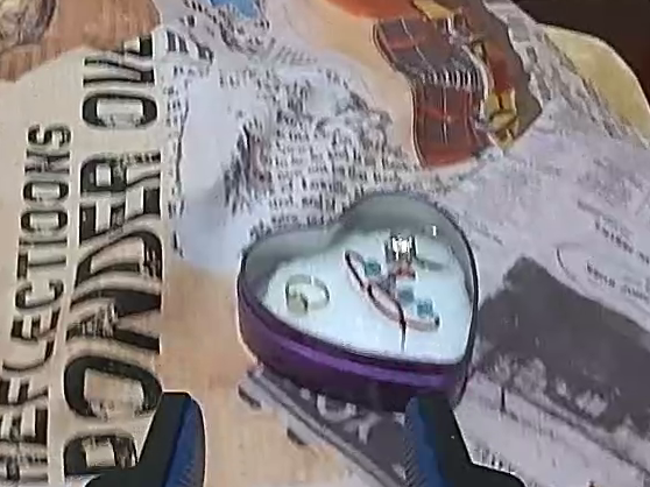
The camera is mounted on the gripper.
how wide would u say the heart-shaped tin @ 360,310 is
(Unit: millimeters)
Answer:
The heart-shaped tin @ 360,310 is approximately 96 millimeters in width.
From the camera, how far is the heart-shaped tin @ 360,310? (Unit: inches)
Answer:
Looking through the camera, the heart-shaped tin @ 360,310 is about 11.4 inches away.
